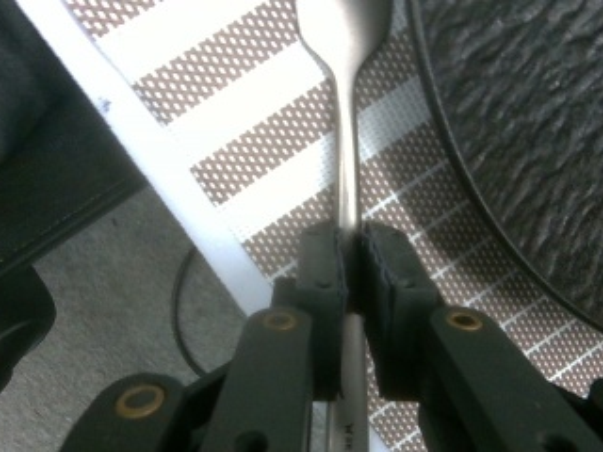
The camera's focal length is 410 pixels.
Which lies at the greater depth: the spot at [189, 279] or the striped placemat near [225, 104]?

The spot at [189, 279].

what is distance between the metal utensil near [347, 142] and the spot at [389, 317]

Roughly 45 mm.

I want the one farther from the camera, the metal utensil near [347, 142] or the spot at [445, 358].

The metal utensil near [347, 142].

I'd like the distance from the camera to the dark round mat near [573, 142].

Roughly 97 mm.

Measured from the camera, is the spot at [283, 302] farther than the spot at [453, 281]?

No.

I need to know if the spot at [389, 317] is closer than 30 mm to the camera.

No.

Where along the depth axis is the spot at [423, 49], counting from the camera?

Roughly 80 mm.

